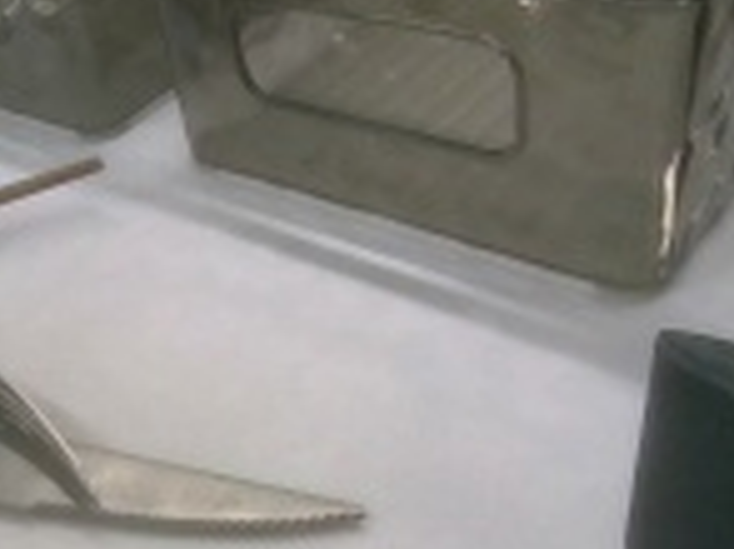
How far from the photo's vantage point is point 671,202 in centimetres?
25.6

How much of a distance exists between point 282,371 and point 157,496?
4.8cm

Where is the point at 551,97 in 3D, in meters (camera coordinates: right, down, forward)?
(0.039, -0.039, 0.250)

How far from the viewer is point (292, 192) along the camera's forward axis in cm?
32.1

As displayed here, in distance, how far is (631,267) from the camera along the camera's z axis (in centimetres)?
26.9

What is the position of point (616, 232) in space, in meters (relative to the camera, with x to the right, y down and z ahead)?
(0.056, -0.009, 0.264)

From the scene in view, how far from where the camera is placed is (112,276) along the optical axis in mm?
298

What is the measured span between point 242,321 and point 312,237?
38 mm

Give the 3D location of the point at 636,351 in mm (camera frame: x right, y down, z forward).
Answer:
(59, 18, 260)

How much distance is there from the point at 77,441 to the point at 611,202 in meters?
0.134

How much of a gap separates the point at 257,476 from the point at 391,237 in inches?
3.48

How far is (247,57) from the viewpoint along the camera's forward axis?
0.301 metres

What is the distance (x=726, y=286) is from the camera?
27.4 centimetres

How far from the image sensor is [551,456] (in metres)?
0.236

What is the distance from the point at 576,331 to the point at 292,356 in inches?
2.63

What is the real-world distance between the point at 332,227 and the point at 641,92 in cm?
9.7

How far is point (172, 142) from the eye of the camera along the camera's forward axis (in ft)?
1.151

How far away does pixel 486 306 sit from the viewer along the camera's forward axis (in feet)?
0.905
